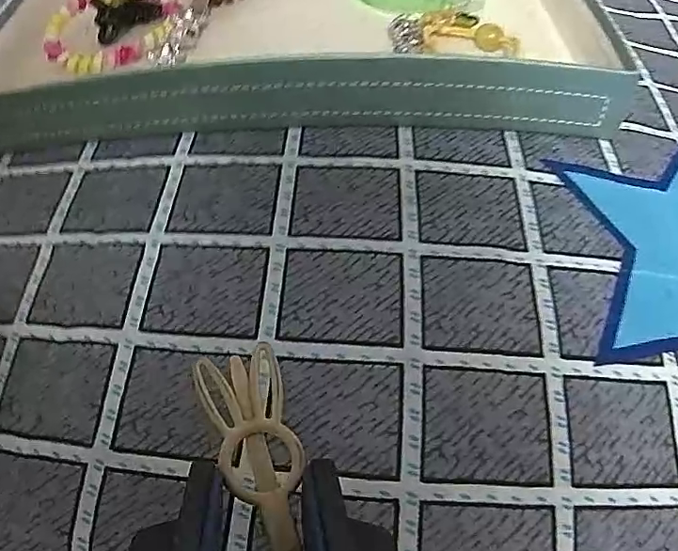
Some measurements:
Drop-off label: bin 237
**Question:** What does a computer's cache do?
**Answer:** It keeps often-used data close at hand so it can be reached faster.

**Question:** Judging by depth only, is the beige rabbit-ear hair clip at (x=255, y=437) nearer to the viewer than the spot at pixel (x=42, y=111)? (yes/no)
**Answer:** yes

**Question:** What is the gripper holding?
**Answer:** A beige hair clip with rabbit ears

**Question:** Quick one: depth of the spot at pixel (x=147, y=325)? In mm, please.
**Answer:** 171 millimeters

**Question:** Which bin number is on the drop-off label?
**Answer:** The label says bin 237.

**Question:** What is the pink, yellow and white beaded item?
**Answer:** A beaded bracelet

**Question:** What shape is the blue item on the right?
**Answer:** It is shaped like a star.

